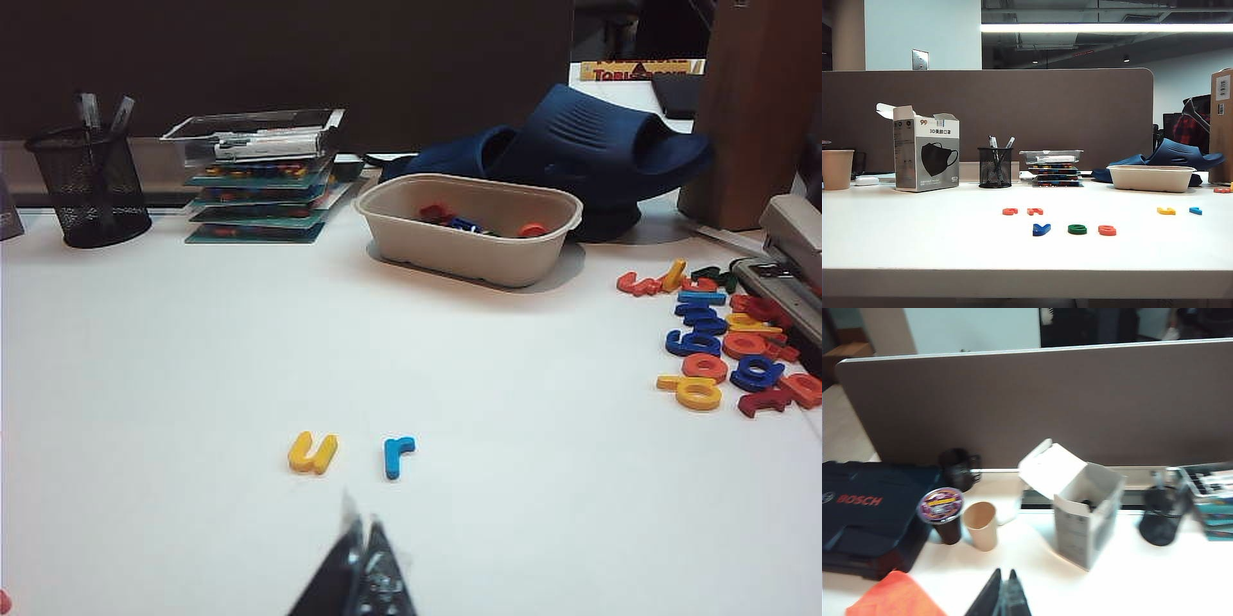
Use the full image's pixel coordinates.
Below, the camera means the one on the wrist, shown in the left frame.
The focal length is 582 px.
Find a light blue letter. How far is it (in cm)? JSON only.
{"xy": [394, 454], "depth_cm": 30.5}
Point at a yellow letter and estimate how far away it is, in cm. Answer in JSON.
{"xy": [311, 453], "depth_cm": 31.6}
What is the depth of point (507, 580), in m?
0.247
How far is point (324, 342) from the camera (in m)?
0.408
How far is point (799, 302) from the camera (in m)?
0.395
